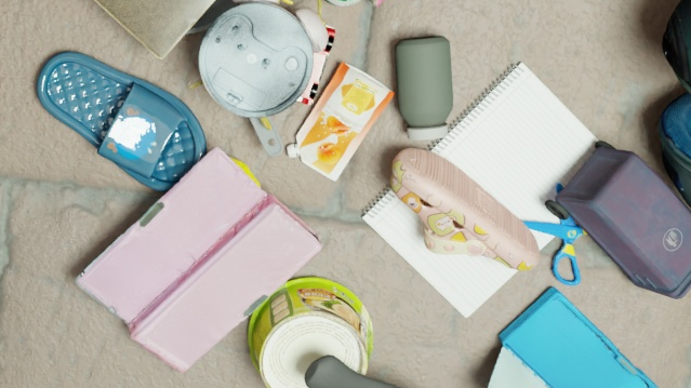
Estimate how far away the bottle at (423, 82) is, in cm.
108.1
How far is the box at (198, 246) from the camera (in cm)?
111.1
